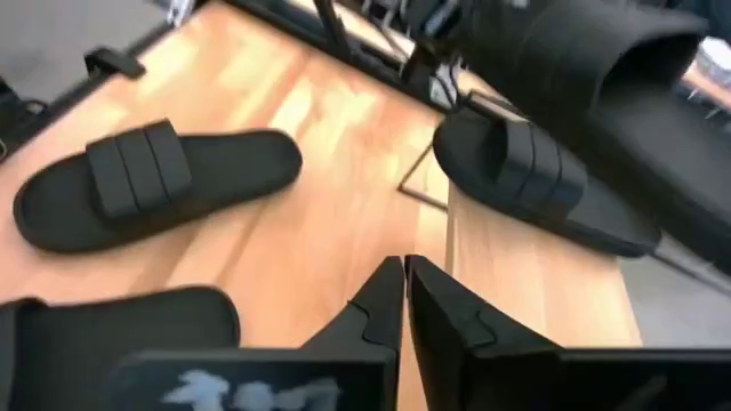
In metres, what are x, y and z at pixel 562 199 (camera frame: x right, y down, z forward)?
(0.162, -0.006, 0.304)

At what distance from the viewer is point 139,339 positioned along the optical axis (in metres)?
0.280

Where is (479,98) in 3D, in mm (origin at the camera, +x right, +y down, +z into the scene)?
(198, -189, 649)

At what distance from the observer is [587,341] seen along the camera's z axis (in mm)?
298

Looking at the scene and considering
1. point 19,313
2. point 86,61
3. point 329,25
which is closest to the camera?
point 19,313

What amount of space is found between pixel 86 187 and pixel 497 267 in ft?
1.185

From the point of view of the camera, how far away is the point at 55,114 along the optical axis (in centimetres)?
37.6

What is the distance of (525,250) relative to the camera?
324 millimetres

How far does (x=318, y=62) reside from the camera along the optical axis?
58.7 cm

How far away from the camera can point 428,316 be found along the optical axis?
78mm

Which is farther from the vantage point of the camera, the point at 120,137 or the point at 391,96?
the point at 391,96

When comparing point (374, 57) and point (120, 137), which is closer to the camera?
point (120, 137)

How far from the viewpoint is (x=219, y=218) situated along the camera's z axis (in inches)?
15.12

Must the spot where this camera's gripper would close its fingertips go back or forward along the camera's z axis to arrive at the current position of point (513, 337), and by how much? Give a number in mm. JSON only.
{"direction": "back", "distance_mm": 49}

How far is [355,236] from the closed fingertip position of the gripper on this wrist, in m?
0.330

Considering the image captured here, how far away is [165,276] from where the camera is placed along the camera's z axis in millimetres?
334

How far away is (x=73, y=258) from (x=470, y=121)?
0.371m

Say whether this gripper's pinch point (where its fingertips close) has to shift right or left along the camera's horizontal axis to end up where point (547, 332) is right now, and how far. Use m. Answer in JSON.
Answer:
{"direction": "right", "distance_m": 0.130}

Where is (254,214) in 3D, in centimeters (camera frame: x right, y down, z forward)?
(-12.2, 0.9, 40.2)

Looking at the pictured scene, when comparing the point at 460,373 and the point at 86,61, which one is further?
the point at 86,61

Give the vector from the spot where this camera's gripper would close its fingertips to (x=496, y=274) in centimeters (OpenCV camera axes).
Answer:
(9.3, 3.7, 18.7)

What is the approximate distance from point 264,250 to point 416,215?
0.678ft

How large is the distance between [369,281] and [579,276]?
317mm

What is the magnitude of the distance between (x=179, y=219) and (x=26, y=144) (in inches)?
6.48

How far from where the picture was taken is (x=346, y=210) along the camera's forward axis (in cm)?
45.3

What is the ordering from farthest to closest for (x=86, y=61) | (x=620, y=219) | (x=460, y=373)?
(x=86, y=61), (x=620, y=219), (x=460, y=373)

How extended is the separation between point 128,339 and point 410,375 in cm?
25.5
